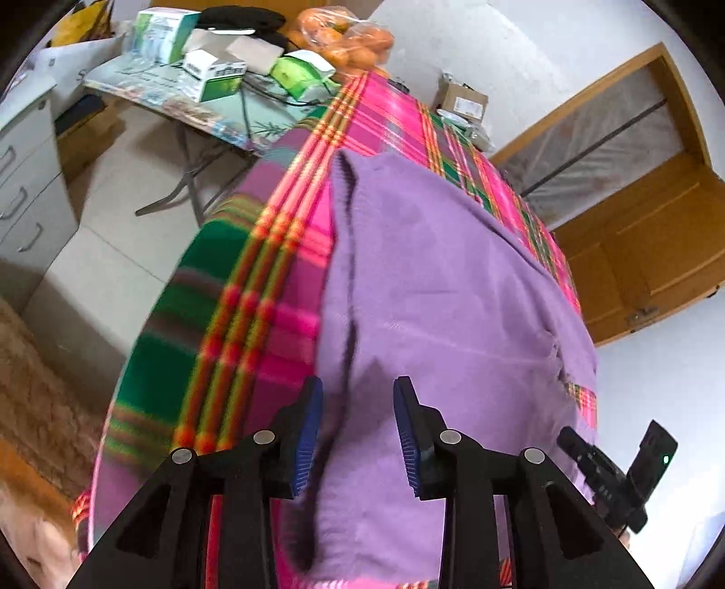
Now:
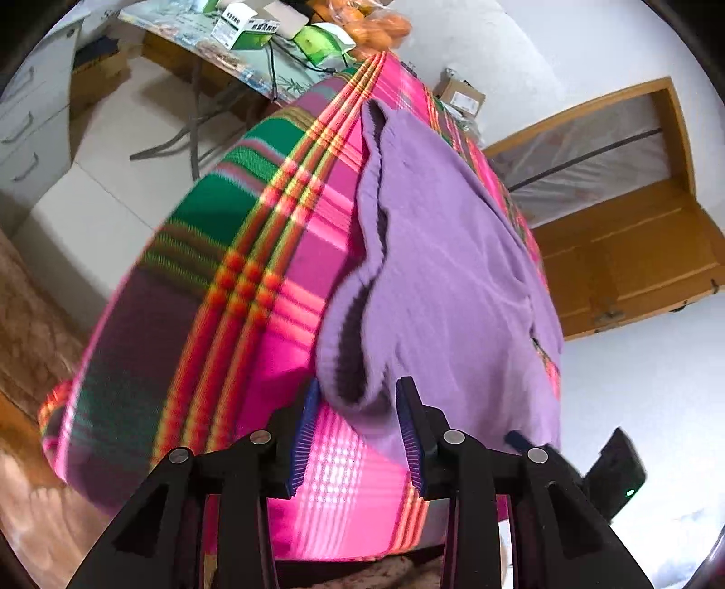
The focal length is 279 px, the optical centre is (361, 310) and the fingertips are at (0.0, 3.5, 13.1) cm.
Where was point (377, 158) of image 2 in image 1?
[347, 242]
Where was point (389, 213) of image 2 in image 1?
[361, 326]
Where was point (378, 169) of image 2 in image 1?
[348, 258]
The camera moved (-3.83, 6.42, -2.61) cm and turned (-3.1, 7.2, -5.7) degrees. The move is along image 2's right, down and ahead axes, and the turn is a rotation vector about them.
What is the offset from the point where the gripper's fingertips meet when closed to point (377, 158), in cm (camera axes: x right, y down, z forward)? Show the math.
In image 1: (347, 242)
Lens distortion: too large to triangulate
Depth by eye ~ 19.2 cm
Right of the camera ~ 1.3 cm
Down from the camera ~ -11.7 cm
Offset = (right, down, depth) - fingertips = (1.3, -11.7, 19.2) - (0.0, 3.5, 13.1) = (1.3, -15.2, 6.1) cm
Is that point where the fingertips would close? no
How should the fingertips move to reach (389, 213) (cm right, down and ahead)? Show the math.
In image 1: (361, 326)
Lens distortion: small
With the camera's turn undone = (361, 326) rotated by (3.1, -7.2, 5.7) degrees = (325, 309)
Parallax in y = 309 - 213 = 96 px
Pixels from centre = 309 - 310 = -1 px
Depth = (focal length * move down - pixels from centre * move ahead) / parallax = (279 * 6.42 - (-1) * (-2.61)) / 96 = (1791.18 - 2.61) / 96 = 1788.57 / 96 = 18.6 cm
Right of the camera ~ 2.0 cm
Down from the camera ~ -6.8 cm
Offset = (right, down, depth) - fingertips = (2.0, -6.8, 18.6) - (0.0, 3.5, 13.1) = (2.0, -10.3, 5.5) cm
Is that point where the fingertips would close? no
